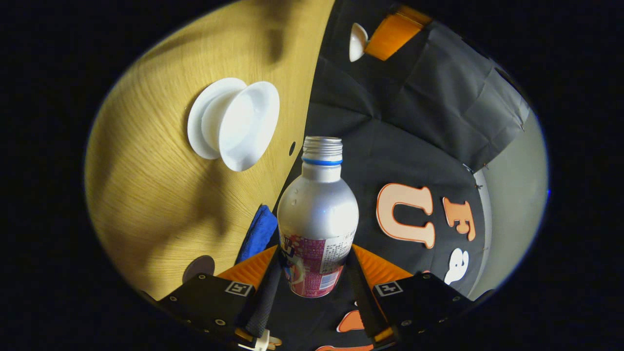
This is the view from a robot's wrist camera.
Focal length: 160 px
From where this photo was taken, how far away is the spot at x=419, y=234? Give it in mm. Close to 491 millimeters.
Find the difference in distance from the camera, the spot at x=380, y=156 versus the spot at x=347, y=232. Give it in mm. About 634 millimeters.
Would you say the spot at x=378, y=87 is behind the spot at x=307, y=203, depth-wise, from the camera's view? Yes.
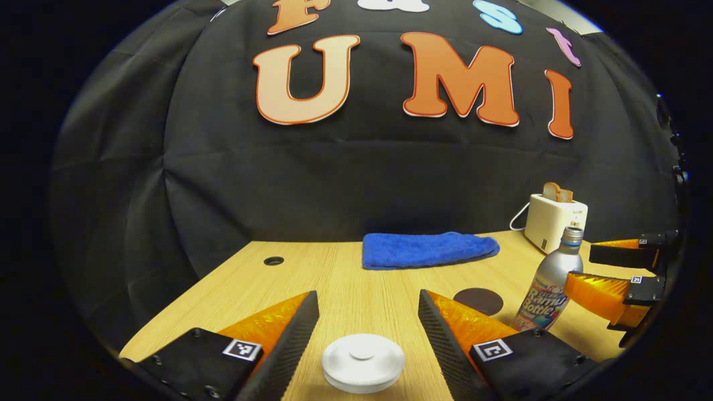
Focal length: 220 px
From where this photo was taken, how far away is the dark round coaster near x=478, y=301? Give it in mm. Close to 290 millimeters.
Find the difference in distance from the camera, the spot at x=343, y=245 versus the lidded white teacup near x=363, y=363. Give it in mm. About 469 millimeters.
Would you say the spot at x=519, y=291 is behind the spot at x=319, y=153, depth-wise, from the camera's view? No.
